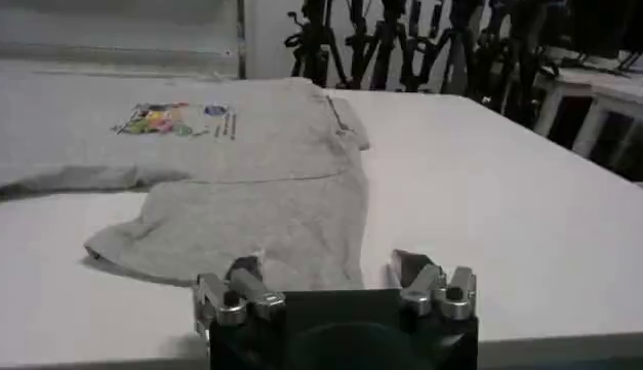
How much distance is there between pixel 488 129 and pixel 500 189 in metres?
0.218

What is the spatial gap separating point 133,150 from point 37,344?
244 millimetres

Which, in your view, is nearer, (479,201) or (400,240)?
(400,240)

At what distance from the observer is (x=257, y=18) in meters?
1.438

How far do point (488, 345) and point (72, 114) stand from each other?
1.791ft

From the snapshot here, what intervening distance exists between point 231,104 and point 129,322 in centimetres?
41.3

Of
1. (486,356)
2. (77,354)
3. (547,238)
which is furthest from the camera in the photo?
(547,238)

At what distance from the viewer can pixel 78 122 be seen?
43.6 cm

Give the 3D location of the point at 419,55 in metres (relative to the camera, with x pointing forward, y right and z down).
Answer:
(1.392, 0.404, -0.529)

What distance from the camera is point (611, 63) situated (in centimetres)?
158.4

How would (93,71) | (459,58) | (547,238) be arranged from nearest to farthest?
(547,238), (93,71), (459,58)

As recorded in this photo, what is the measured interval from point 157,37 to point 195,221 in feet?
4.184

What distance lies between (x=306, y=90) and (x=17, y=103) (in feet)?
1.419

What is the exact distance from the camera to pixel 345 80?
1.217 m

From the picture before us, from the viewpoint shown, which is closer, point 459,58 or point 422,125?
point 422,125

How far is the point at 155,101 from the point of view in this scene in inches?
20.98

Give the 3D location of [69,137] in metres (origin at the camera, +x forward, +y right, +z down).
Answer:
(0.389, -0.290, -0.054)

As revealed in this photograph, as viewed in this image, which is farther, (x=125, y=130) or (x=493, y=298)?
(x=125, y=130)

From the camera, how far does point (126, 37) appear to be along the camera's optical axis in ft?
4.106

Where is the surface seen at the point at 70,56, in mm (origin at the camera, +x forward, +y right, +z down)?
(1111, -822, -418)

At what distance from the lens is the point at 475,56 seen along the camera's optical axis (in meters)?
1.233

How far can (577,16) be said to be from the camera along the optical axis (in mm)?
1347

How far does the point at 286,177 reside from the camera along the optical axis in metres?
0.334
